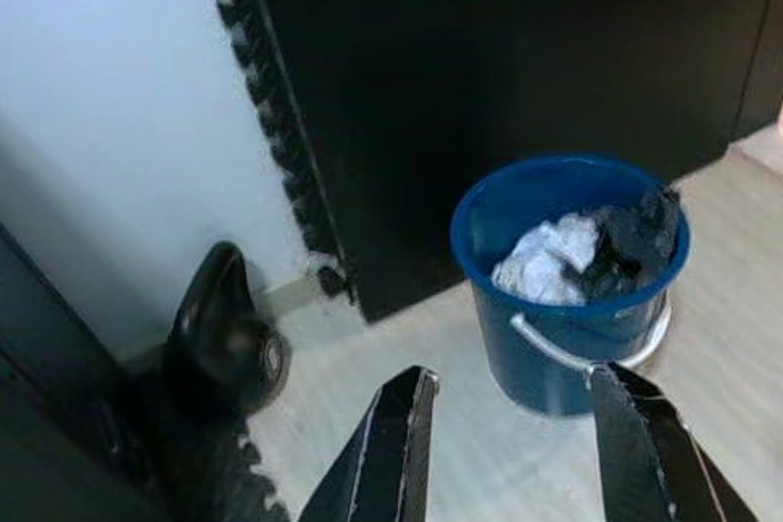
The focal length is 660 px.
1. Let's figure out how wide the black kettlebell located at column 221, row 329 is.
16.0 cm.
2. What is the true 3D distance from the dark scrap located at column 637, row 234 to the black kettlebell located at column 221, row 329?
58.0 cm.
